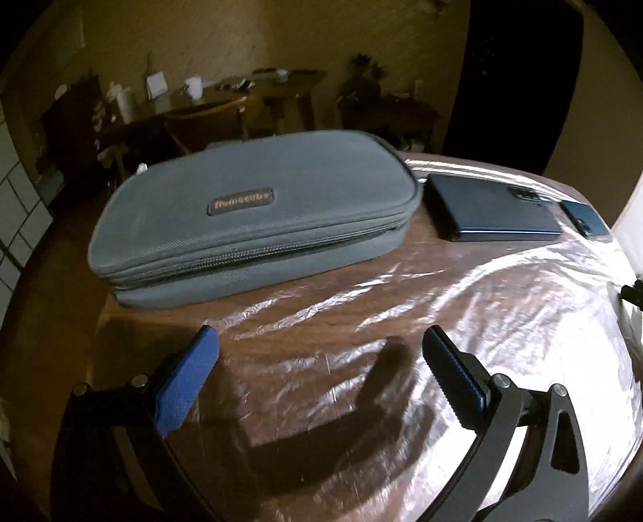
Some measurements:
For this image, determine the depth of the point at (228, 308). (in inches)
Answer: 4.8in
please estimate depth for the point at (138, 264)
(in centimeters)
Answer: 9.8cm
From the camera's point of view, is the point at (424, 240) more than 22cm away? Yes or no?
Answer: No
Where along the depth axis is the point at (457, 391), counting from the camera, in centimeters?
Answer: 7.1cm
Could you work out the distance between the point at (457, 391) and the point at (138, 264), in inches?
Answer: 5.8in
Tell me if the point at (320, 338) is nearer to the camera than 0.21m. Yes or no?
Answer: Yes
